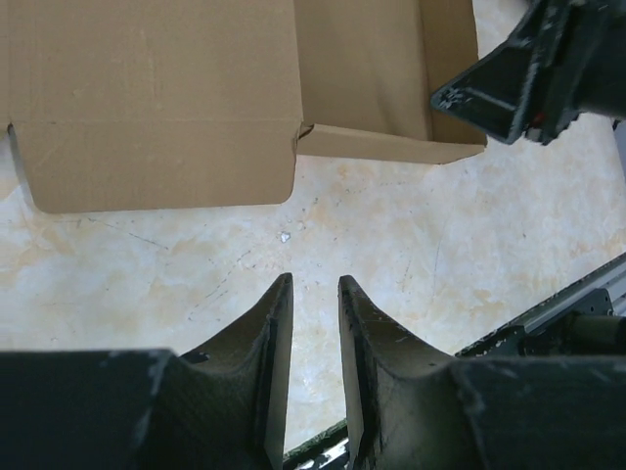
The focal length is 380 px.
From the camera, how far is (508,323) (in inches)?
17.09

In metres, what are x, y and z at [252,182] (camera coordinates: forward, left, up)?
(0.256, 0.044, 0.035)

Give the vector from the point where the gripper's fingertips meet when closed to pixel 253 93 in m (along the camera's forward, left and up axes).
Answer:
(0.105, 0.044, 0.114)

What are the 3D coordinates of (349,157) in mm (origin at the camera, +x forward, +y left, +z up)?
(346, -29, 71)

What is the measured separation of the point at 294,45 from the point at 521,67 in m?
0.151

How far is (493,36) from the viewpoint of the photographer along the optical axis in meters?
0.472

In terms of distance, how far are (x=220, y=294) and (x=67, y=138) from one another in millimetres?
141

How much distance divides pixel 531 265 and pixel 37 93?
505 millimetres

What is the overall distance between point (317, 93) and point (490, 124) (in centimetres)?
15.0

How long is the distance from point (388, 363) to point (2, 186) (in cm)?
26.6

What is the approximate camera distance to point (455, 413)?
32 mm

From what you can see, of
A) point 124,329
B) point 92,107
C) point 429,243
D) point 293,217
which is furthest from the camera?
point 429,243

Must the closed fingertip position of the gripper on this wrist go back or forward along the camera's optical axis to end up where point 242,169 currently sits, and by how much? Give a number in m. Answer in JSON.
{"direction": "forward", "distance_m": 0.104}

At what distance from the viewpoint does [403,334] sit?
8.9 centimetres

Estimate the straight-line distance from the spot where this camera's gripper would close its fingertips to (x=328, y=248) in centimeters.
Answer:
18.3

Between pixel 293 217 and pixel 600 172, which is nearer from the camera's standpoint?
pixel 293 217

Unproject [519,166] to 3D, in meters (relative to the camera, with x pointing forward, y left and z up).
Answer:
(0.472, -0.251, 0.085)

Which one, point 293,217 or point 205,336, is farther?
point 293,217

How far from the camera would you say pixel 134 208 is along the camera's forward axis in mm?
243

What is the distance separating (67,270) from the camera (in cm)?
24.1

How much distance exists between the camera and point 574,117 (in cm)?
25.4

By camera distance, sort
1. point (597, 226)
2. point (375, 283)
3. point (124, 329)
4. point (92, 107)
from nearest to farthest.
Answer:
point (92, 107) < point (124, 329) < point (375, 283) < point (597, 226)

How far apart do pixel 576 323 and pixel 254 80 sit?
466 millimetres

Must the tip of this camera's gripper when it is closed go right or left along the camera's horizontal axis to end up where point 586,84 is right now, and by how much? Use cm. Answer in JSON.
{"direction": "right", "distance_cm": 15.6}

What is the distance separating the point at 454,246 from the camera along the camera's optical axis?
40.4 centimetres

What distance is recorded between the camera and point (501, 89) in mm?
259
